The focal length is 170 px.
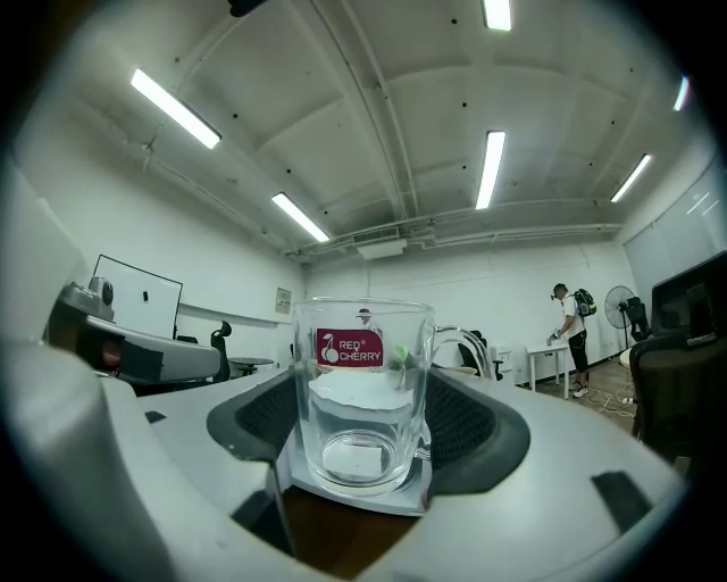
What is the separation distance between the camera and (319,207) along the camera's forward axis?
10.228 feet

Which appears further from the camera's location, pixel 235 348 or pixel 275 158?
pixel 235 348

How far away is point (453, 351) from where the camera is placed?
9.601 feet

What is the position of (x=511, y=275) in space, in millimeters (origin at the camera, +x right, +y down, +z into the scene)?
(2953, -253, 2800)

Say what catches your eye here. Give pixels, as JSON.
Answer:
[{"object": "clear glass cup", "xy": [361, 391]}]

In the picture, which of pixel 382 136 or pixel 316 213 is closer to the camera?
pixel 382 136

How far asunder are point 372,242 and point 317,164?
1.729 m

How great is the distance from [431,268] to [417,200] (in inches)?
56.50

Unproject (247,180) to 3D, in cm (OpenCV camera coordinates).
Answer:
(-185.1, -172.1, 215.7)

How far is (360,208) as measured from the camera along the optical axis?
321.3 cm

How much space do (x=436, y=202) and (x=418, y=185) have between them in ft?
2.077

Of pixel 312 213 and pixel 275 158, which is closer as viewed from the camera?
pixel 275 158

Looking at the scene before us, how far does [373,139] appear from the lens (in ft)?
5.855

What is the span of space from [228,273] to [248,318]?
0.959 metres

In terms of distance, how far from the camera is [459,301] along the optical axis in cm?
312.1

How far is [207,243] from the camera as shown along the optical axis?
7.500 ft

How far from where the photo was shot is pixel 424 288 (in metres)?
3.479

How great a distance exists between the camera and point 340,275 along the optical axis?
4.386 metres
